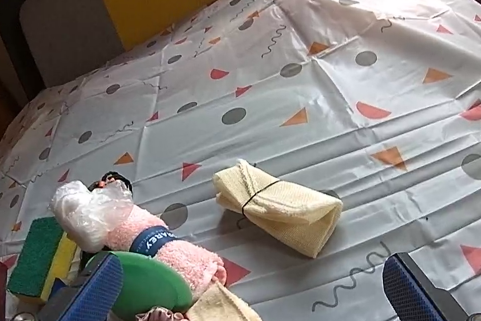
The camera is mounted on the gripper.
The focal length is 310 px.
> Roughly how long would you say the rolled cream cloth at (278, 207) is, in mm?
Estimated 105 mm.
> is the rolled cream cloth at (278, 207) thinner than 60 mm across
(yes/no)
yes
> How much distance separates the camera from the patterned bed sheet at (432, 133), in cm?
Its depth is about 25.5 cm.
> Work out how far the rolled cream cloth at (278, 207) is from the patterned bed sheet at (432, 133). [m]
roughly 0.163 m
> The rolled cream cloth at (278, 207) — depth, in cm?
I'd estimate 22.2 cm.
